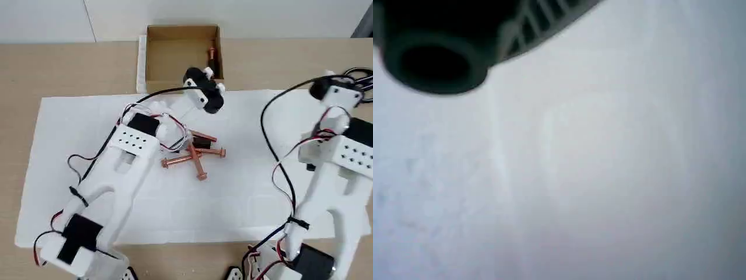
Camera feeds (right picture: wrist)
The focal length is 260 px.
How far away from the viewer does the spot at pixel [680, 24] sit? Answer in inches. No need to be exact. around 8 in
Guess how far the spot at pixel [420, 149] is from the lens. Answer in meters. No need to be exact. around 0.23 m
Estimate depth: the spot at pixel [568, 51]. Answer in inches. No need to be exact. around 8 in
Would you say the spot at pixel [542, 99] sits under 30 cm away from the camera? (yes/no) yes
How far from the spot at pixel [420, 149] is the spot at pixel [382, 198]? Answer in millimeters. around 62 mm
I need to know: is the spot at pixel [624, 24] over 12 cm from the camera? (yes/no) yes
